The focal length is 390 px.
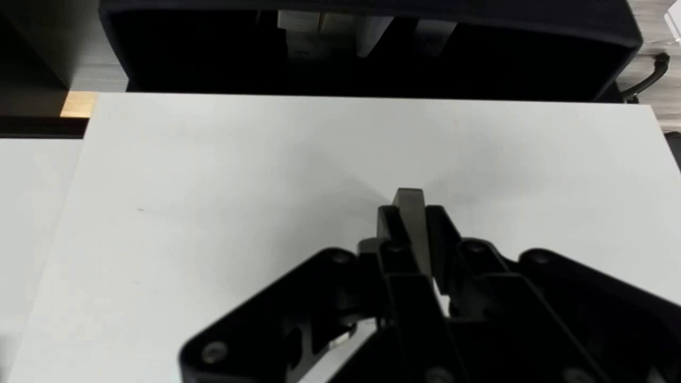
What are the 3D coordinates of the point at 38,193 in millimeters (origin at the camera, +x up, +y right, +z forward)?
(-1, -199, 255)

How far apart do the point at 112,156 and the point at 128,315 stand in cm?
8.4

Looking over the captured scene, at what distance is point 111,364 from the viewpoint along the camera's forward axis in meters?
0.161

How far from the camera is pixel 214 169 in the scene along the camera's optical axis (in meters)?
0.204

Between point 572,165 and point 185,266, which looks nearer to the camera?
point 185,266

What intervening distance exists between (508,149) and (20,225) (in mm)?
300

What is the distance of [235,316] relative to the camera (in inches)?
3.73

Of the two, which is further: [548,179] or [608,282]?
[548,179]

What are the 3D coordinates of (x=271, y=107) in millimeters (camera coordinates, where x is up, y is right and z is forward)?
(49, -41, 223)

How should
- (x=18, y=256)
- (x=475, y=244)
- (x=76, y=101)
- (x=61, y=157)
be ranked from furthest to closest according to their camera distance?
(x=76, y=101), (x=61, y=157), (x=18, y=256), (x=475, y=244)

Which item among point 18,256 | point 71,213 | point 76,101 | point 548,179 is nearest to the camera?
point 71,213

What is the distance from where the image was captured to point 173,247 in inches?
7.26

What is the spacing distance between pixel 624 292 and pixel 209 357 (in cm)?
10.6

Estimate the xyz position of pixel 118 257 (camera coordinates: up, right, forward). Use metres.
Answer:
(-0.030, -0.104, 0.181)

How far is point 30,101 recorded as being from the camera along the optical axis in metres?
0.645

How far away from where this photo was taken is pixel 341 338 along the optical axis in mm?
122

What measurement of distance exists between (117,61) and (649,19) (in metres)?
2.149

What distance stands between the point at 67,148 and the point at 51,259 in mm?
122

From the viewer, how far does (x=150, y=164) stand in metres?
0.203

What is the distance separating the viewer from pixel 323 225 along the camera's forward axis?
0.193m

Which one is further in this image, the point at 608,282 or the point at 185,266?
the point at 185,266

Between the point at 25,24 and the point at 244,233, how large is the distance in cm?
67.1

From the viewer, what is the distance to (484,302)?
0.101 meters
